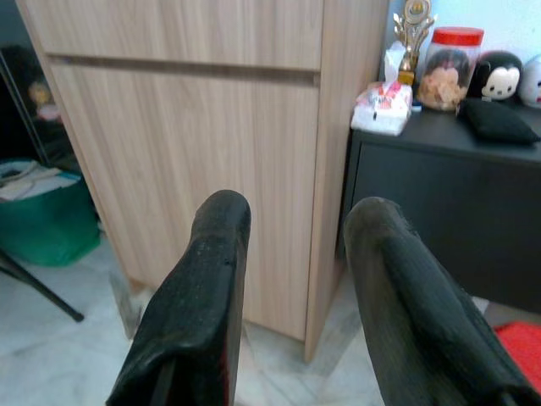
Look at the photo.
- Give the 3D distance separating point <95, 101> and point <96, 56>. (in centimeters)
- Around 9.1cm.
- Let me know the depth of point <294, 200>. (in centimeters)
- Point <294, 200> sits about 58.7cm away.
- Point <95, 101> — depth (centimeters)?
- About 64.8cm from the camera.
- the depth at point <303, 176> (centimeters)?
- Estimated at 55.3cm.
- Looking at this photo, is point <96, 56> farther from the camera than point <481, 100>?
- no
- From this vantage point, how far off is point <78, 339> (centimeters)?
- Around 89.2cm.
